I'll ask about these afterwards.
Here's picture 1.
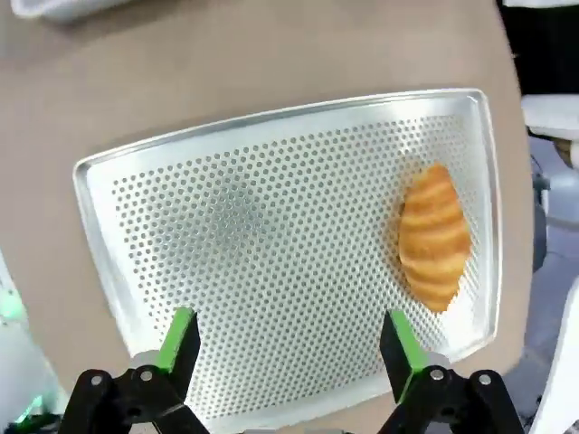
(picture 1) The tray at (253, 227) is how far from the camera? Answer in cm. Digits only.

27.5

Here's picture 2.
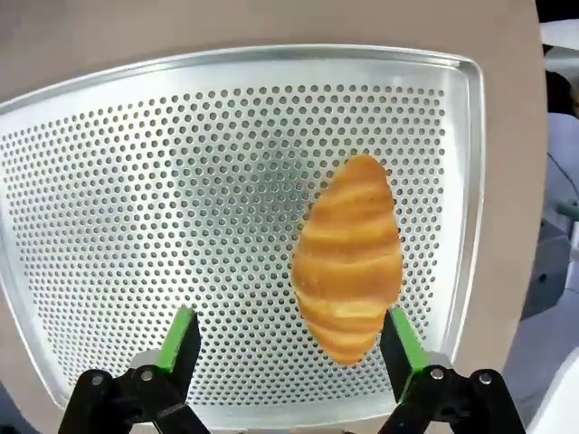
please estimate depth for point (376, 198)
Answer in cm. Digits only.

18.5

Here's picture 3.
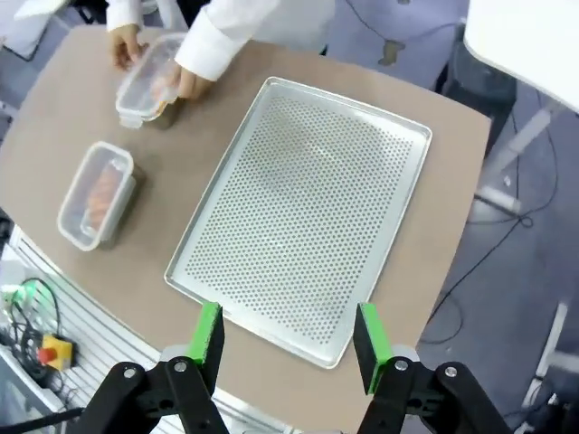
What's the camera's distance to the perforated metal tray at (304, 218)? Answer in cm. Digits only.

50.3

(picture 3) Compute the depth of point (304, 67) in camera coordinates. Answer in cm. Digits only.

56.4

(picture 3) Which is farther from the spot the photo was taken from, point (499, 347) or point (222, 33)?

point (499, 347)

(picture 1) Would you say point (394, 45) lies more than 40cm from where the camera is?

no

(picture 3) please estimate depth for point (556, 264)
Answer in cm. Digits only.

116.7

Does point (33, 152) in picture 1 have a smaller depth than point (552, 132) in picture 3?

yes

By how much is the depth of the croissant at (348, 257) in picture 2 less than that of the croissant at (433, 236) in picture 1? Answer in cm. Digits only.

8.5

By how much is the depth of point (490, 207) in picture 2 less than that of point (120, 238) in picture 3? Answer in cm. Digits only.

32.7

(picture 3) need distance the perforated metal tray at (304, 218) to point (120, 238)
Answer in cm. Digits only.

34.1

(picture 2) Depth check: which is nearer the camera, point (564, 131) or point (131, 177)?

point (131, 177)

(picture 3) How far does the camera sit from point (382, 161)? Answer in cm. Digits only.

50.2

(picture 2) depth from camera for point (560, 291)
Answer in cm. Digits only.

81.3

